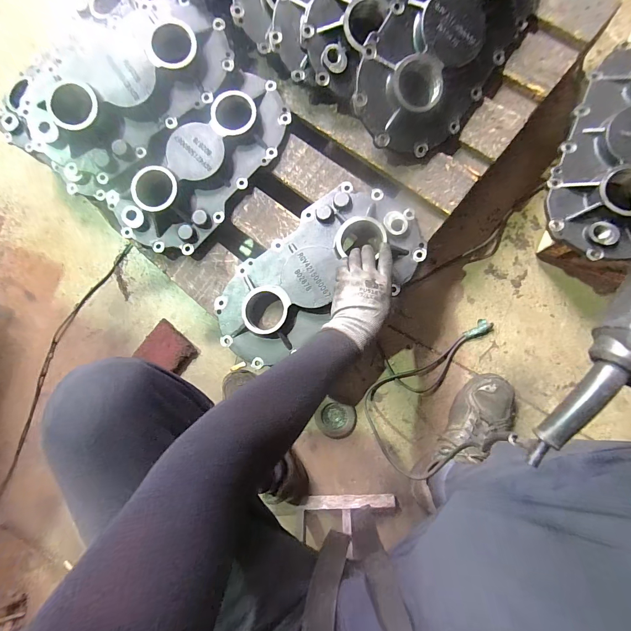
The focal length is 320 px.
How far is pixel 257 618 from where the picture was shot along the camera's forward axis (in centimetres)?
30.3

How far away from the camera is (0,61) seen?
0.934 metres

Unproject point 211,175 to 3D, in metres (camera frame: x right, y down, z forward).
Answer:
(-0.201, -0.270, 0.615)

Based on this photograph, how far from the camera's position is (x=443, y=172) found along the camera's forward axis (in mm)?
581

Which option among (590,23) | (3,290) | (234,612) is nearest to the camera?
(234,612)

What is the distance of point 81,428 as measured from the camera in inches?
10.86

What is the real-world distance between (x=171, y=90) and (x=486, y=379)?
81.1 centimetres

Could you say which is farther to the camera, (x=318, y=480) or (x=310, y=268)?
(x=318, y=480)

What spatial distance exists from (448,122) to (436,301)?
0.339 m

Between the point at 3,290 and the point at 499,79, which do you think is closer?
the point at 499,79

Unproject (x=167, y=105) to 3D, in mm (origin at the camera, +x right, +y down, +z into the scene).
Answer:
(-279, -395, 598)

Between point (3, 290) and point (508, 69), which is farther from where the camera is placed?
point (3, 290)

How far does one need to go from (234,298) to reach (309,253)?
168 mm

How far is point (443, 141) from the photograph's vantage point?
0.575 meters

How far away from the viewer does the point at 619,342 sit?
0.161 m

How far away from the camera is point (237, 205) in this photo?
637mm

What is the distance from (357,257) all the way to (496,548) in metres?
0.397

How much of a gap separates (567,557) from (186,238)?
0.686 meters

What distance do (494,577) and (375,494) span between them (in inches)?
14.92

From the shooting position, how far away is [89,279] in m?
0.841

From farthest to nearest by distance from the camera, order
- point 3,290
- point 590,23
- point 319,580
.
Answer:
point 3,290 > point 590,23 > point 319,580

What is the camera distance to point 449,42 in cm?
52.2

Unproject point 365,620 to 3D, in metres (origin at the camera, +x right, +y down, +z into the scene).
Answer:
(0.048, 0.293, 0.307)
